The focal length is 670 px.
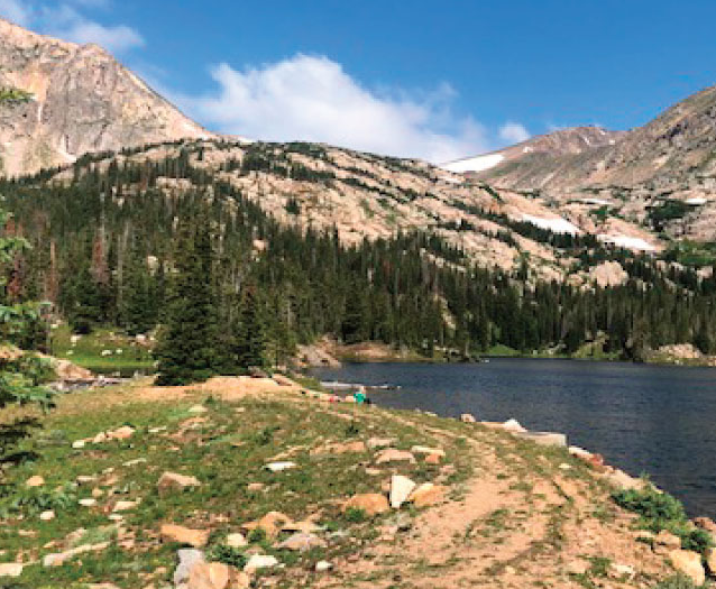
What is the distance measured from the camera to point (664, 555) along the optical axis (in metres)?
25.0

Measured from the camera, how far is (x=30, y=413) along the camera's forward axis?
48.7 m

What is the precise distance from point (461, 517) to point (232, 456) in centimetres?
1328

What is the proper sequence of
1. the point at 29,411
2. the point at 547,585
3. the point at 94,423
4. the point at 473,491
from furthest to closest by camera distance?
the point at 29,411
the point at 94,423
the point at 473,491
the point at 547,585

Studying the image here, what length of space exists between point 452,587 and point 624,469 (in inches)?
1330

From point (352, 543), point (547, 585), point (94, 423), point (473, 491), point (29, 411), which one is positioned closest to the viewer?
point (547, 585)

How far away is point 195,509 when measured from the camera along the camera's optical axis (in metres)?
27.4

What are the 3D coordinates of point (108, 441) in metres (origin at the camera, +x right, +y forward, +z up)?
(-13.61, 37.52, -8.16)

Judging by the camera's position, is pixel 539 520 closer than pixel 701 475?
Yes

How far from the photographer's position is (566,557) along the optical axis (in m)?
22.2

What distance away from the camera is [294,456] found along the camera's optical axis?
32.7 metres

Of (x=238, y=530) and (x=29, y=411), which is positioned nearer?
(x=238, y=530)

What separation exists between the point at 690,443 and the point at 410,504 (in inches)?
1761

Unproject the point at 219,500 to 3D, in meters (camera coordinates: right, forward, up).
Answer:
(-5.78, 28.22, -8.75)

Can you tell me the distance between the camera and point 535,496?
28.3 m

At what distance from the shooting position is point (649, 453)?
5496cm

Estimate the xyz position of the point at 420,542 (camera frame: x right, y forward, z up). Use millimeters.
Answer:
(2234, 23131, -8839)

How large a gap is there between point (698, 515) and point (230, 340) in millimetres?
45173

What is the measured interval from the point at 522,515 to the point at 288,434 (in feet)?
48.9

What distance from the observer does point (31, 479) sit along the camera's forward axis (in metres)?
31.9

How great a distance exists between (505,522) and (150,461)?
59.4ft

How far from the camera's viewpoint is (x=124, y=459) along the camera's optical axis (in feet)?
113

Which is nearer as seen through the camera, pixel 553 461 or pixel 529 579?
pixel 529 579
